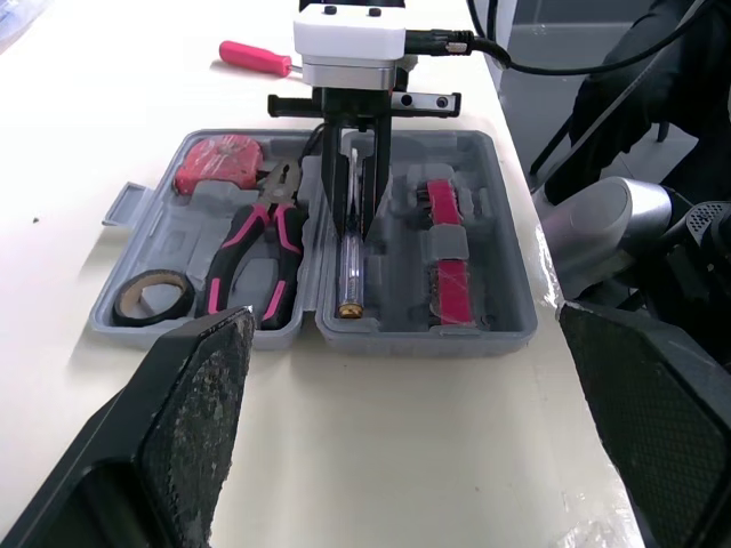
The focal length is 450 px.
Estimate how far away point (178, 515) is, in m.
0.062
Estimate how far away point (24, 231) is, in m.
0.323
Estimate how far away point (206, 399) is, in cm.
7.3
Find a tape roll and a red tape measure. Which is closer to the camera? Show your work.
Tape roll: pixel (152, 296), depth ≈ 26.3 cm
Red tape measure: pixel (221, 161), depth ≈ 32.7 cm
Comparison: 26.3 < 32.7
Closer to the camera: tape roll
